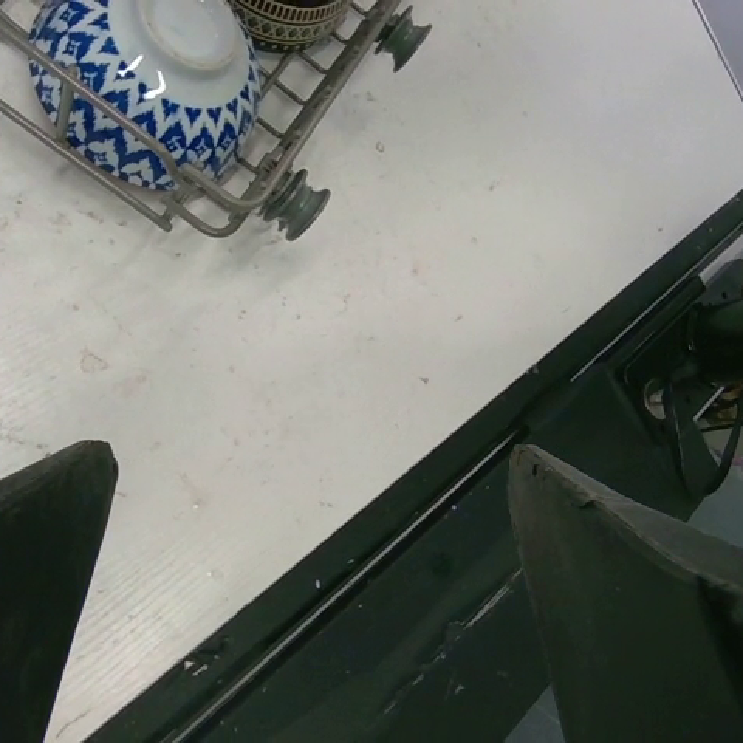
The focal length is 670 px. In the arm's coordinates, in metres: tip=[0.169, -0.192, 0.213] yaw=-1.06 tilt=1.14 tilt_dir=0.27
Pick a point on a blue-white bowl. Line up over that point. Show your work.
Blue-white bowl: pixel (160, 53)
Where the gripper would land: (130, 484)
Error right in the picture ≈ -0.013 m, after correcting for the viewing angle (in raw pixels, the point is right of the landing spot)
Error up in the picture ≈ 0.186 m
Picture right, in the arm's axes = (cos(yaw), sin(yaw)) = (cos(-1.06), sin(-1.06)) = (0.489, -0.872)
Picture up, in the arm's axes = (-sin(yaw), cos(yaw)) = (0.872, 0.489)
Move = error right · picture right + error up · picture up = -0.013 · (0.489, -0.872) + 0.186 · (0.872, 0.489) = (0.156, 0.102) m
Goal = tip + move = (0.169, -0.192) + (0.156, 0.102) = (0.325, -0.090) m
Distance to move = √(0.156² + 0.102²) = 0.186 m
Already lined up (within 0.02 m)? 0.186 ≥ 0.02, so no
